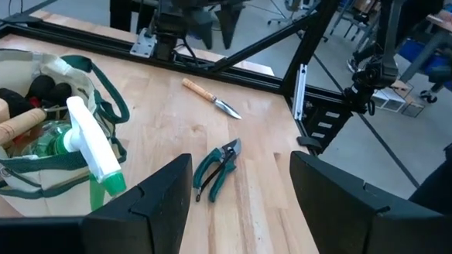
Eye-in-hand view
how far forward along the approach axis is the wooden handle at (x=9, y=128) relative to the finger tips
Reply in plain English. -> Still 0.089 m.
